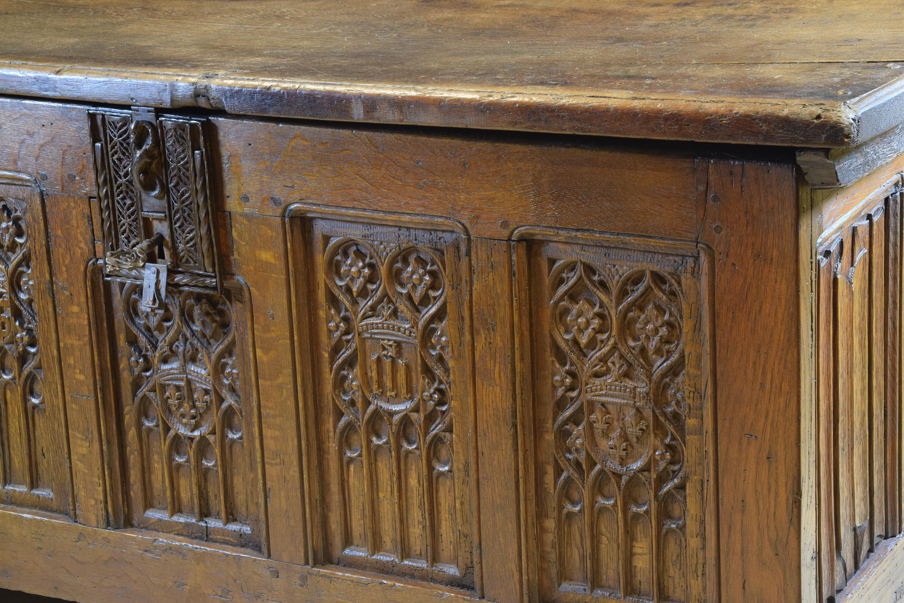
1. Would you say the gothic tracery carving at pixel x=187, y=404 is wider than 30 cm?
nope
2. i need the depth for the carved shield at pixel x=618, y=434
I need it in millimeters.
1901
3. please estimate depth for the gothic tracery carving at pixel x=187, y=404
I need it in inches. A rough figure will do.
84
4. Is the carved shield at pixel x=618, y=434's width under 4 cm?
nope
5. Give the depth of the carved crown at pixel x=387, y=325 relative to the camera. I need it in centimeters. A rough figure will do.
199
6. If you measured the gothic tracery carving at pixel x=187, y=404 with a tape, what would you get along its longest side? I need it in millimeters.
278
